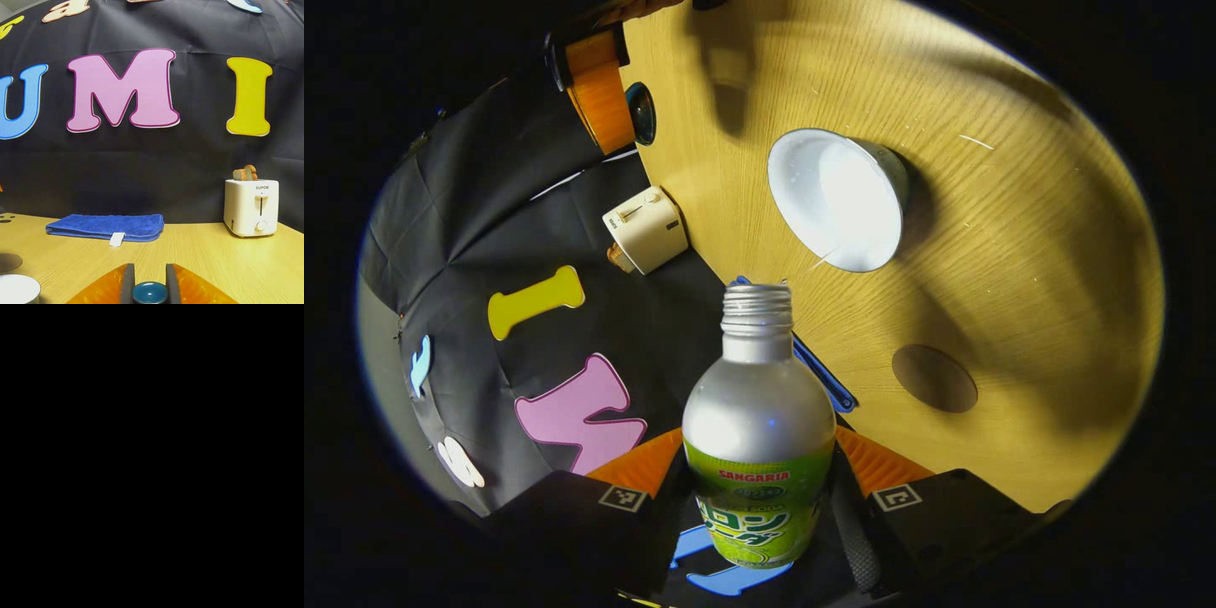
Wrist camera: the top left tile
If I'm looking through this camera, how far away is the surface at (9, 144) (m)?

about 0.667 m

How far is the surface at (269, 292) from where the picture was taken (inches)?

about 7.1 in

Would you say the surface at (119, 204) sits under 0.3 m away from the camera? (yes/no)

no

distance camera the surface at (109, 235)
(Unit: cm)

about 50.5 cm

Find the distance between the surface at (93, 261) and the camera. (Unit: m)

about 0.343 m

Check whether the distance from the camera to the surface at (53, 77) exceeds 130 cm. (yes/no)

no

